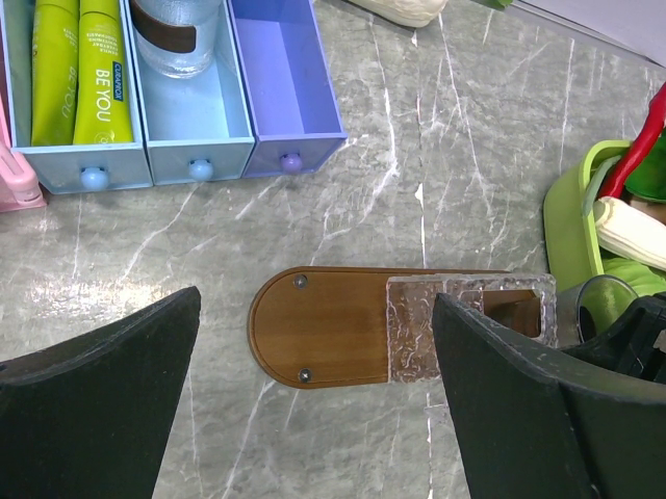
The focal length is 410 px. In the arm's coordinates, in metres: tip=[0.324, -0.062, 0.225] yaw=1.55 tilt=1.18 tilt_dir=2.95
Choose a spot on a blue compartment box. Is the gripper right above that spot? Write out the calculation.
Blue compartment box: at (200, 140)
Where the gripper would land: (232, 335)
Gap right in the picture: about -0.044 m
Gap up in the picture: about 0.128 m
Picture right, in the arm's axes = (cos(yaw), sin(yaw)) = (cos(1.55), sin(1.55)) = (0.021, 1.000)
Picture up, in the arm's axes = (-sin(yaw), cos(yaw)) = (-1.000, 0.021)
Move = gap right * picture right + gap up * picture up = -0.044 * (0.021, 1.000) + 0.128 * (-1.000, 0.021) = (-0.129, -0.041) m
Target = tip + move = (0.324, -0.062) + (-0.129, -0.041) = (0.195, -0.103) m
Length of the move = sqrt((-0.129)^2 + (-0.041)^2) = 0.135 m
Lined up (within 0.02 m)? 0.135 >= 0.02, so no
